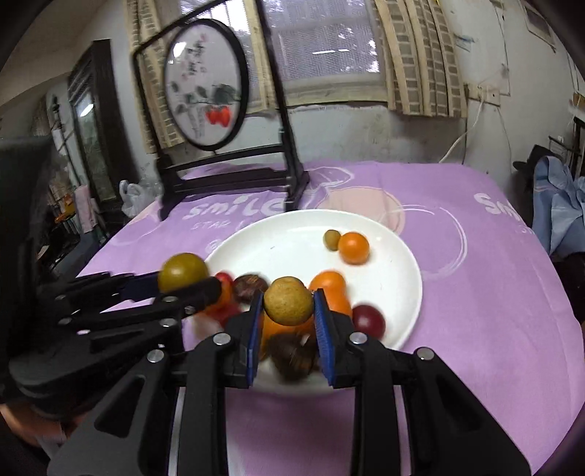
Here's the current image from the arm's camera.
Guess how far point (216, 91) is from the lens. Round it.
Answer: 33 cm.
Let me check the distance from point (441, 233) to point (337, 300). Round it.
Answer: 21 cm.
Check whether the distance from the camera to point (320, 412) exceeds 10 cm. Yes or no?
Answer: Yes.
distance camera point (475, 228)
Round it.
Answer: 25 cm.
